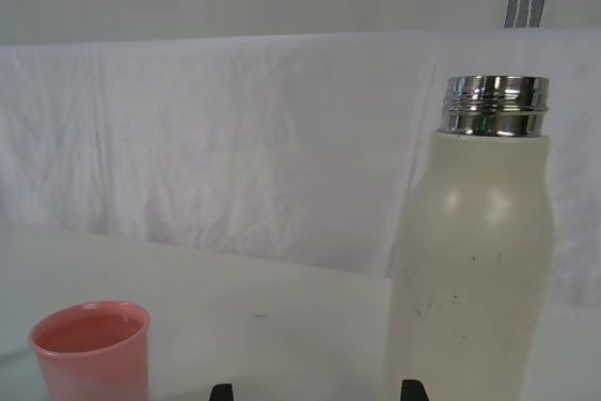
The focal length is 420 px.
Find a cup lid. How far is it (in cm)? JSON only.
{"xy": [496, 107], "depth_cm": 16.4}
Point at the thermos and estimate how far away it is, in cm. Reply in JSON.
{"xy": [470, 307], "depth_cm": 17.5}
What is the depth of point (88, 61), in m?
0.693
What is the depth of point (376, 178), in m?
0.581
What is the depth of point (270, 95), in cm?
60.0
